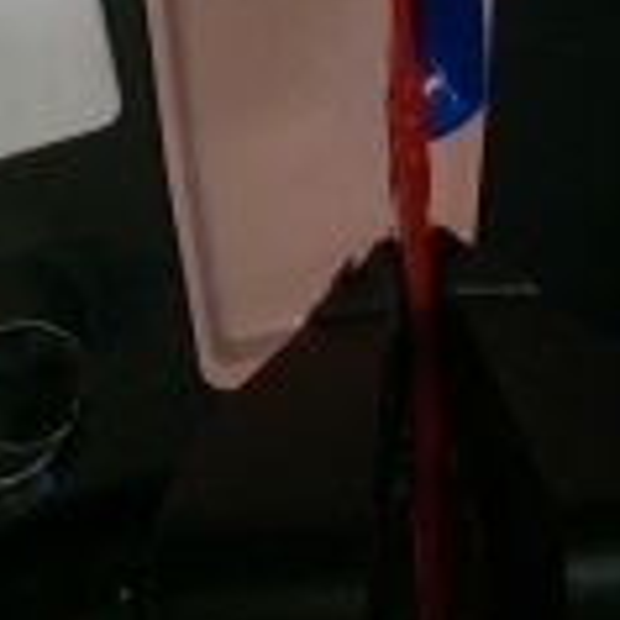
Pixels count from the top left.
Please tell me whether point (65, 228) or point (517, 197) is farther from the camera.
point (517, 197)
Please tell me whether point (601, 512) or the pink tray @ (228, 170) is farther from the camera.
the pink tray @ (228, 170)
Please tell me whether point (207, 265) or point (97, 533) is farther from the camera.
point (97, 533)
